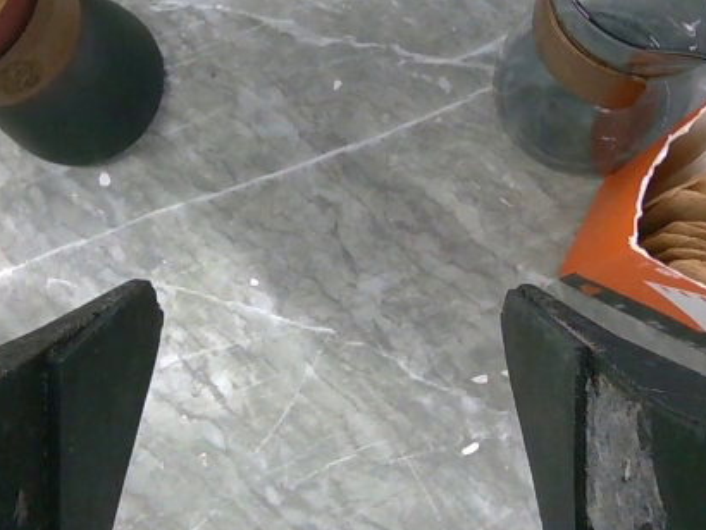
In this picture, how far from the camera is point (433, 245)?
0.328 m.
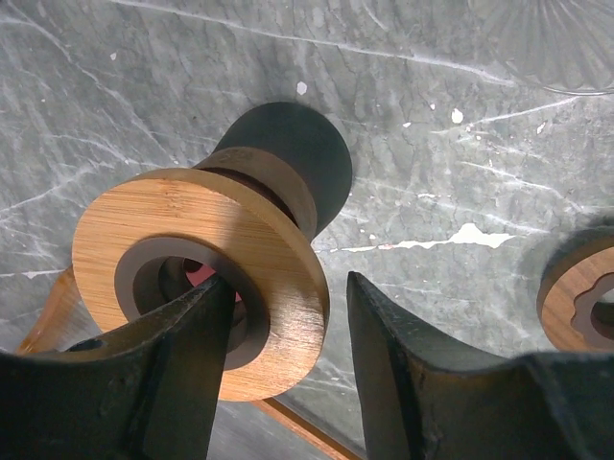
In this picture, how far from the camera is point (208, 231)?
0.121 m.
